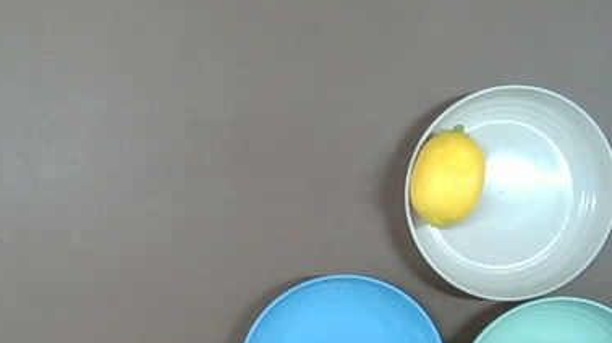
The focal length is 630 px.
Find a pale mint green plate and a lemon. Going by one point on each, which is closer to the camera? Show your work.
Pale mint green plate: pixel (582, 335), depth ≈ 60.1 cm
Lemon: pixel (447, 173), depth ≈ 54.1 cm
Comparison: 54.1 < 60.1
Answer: lemon
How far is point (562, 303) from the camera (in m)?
0.59
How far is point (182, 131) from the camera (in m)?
0.60
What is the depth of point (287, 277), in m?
0.61
